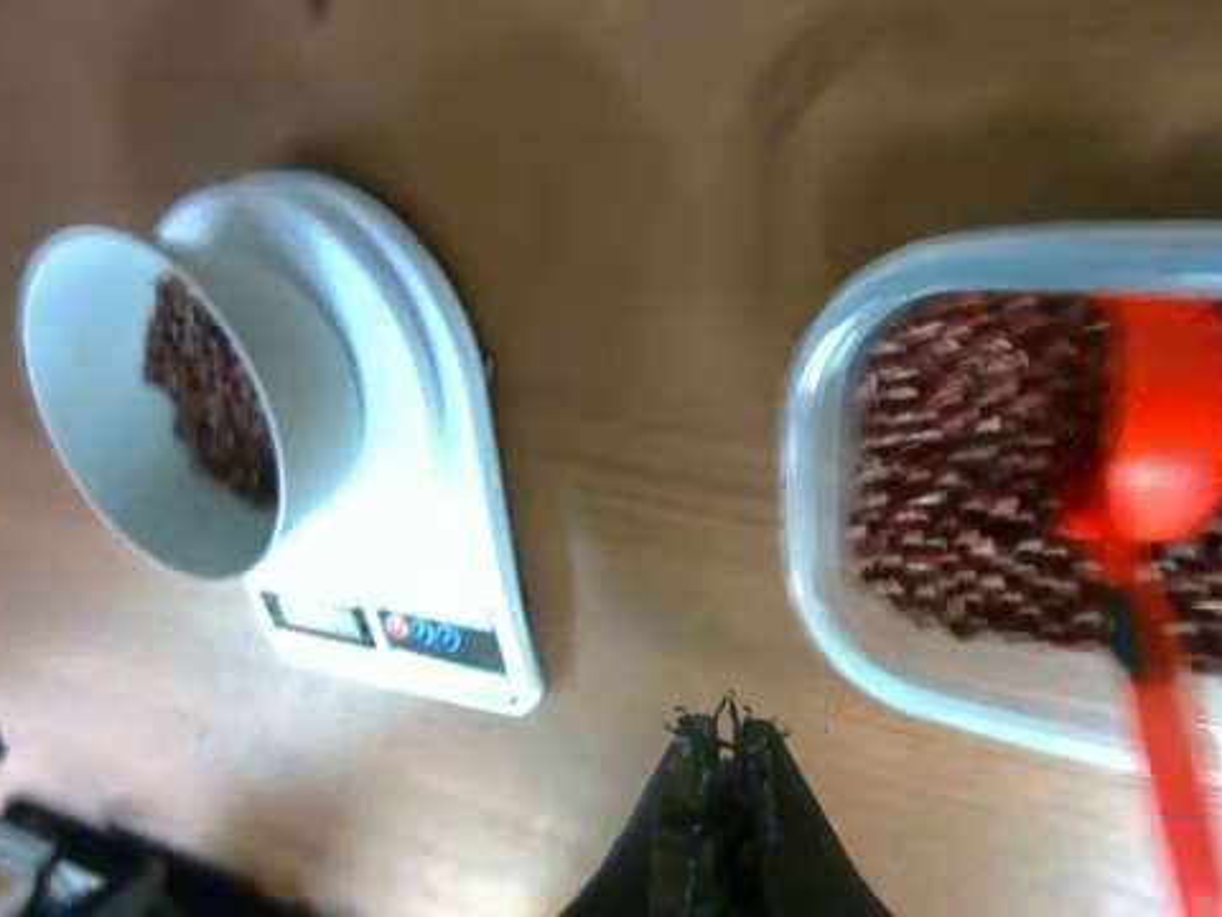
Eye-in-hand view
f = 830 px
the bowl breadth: 11.7 cm
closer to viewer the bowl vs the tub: the tub
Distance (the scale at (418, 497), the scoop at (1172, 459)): 24.8 cm
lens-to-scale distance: 30.6 cm
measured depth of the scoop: 17.7 cm
